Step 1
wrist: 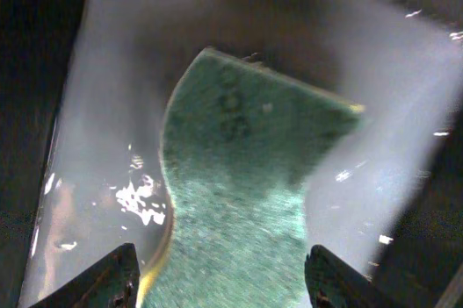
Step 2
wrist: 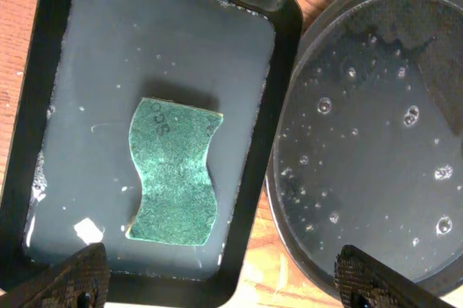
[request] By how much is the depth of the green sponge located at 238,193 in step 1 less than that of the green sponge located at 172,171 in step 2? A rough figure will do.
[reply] 0.11 m
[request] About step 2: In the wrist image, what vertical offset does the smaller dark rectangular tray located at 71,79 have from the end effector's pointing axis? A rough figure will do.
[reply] up 0.03 m
